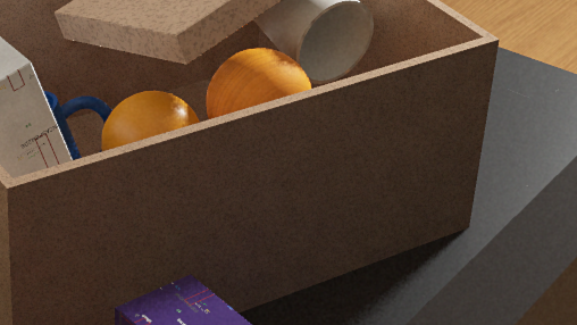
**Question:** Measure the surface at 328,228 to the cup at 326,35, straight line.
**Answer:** 7.0 in

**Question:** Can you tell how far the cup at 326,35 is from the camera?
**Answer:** 49.4 in

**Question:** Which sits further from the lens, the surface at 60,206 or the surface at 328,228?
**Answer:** The surface at 328,228

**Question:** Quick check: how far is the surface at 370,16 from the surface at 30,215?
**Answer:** 14.0 in

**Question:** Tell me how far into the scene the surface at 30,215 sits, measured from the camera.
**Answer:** 38.7 in

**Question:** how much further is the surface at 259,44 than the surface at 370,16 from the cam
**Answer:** 8.5 in

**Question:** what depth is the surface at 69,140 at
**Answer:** 45.6 in

